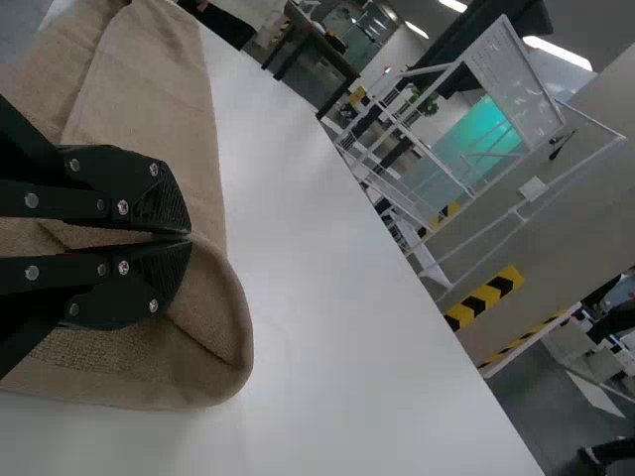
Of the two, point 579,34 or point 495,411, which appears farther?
point 579,34

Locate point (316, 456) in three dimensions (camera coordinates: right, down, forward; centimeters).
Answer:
(-0.4, 14.4, 25.3)

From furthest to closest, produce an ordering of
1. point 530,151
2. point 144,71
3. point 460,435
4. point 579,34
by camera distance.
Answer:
1. point 579,34
2. point 530,151
3. point 144,71
4. point 460,435

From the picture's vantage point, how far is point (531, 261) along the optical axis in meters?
2.115

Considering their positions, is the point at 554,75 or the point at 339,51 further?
the point at 554,75

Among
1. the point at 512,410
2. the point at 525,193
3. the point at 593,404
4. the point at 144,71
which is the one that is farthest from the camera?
the point at 593,404

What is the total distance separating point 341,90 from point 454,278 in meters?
1.281

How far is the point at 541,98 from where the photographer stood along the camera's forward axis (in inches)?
66.96

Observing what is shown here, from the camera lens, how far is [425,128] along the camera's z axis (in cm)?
913.6

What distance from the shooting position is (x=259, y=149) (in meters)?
0.593

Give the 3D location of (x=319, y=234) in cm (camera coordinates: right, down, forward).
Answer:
(-0.3, -0.2, 51.9)

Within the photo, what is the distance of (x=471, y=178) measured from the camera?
2.473m

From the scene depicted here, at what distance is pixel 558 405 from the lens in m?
4.057

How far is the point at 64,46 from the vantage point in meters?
0.387

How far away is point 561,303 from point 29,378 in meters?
2.893

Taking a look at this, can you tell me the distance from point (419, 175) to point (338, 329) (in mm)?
2642

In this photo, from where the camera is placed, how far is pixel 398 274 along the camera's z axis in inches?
24.42

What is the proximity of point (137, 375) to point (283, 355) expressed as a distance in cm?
12.4

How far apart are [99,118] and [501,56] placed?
1.603 metres

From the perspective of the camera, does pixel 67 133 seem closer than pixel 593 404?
Yes

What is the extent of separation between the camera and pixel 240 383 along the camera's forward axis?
0.752ft

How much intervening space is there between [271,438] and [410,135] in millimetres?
1639

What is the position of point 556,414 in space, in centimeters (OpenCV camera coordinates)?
(229.3, 175.4, 379.3)
